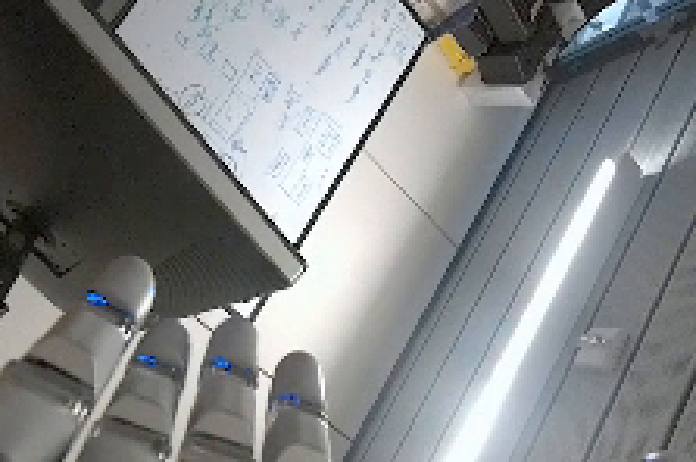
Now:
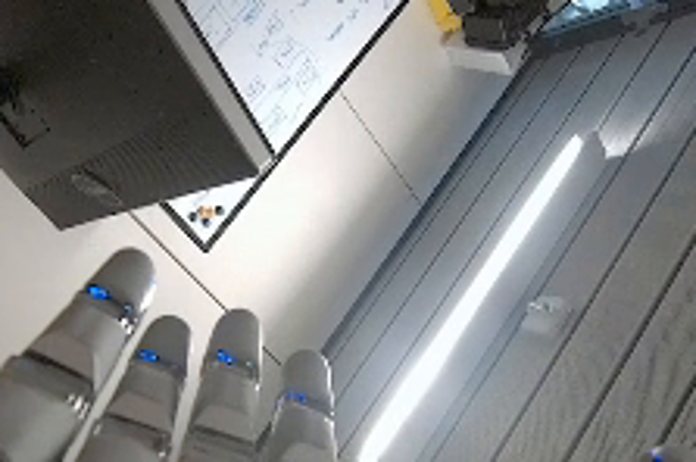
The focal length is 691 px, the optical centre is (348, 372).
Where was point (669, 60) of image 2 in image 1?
[695, 68]
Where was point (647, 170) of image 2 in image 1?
[687, 183]
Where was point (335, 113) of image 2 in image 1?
[362, 170]
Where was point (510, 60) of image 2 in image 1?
[530, 92]
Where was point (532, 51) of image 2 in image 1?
[551, 78]
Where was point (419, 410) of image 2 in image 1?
[480, 460]
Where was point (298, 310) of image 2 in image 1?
[347, 365]
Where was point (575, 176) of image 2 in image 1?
[613, 199]
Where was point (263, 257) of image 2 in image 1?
[307, 315]
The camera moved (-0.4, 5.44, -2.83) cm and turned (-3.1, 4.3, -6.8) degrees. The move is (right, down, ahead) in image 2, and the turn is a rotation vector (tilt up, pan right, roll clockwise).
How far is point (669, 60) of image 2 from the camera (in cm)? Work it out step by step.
In image 1: (695, 68)
Lens distortion: small, but non-square pixels can throw off triangulation
Depth by eye ≈ 239.8 cm
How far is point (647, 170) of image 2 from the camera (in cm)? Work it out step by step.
In image 1: (687, 183)
Lens distortion: small, but non-square pixels can throw off triangulation
Depth by eye ≈ 213.3 cm
